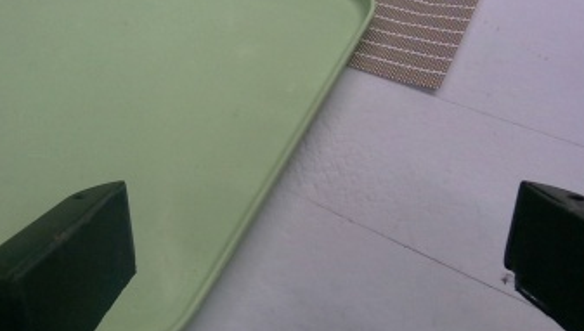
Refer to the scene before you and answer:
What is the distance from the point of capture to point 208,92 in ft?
0.769

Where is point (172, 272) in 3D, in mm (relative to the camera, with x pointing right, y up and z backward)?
(-57, -51, -178)

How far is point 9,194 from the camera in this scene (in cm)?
20.8

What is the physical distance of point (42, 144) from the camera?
0.225 metres

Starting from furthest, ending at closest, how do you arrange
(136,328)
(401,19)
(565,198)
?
(401,19)
(136,328)
(565,198)

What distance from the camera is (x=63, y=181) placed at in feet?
0.690

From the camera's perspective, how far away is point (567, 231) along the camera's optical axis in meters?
0.076

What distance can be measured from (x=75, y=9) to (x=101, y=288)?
29.1 cm

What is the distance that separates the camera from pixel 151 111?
231 mm

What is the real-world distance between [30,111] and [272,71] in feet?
0.524

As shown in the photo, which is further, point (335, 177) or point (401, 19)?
point (401, 19)

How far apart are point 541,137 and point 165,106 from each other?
0.214 m

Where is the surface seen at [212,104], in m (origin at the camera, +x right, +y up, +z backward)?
(-0.049, 0.037, -0.229)

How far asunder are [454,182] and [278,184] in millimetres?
91

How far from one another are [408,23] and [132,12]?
200mm

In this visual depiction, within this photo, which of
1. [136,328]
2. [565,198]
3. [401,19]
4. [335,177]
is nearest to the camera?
[565,198]

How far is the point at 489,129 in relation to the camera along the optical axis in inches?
8.18

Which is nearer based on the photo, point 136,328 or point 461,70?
point 136,328

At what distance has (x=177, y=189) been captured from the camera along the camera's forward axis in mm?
201

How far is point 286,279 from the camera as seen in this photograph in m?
0.175

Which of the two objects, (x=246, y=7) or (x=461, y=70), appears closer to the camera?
(x=461, y=70)

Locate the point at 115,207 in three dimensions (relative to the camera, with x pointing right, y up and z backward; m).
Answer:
(-0.039, -0.009, -0.081)

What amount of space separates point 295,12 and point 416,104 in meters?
0.109
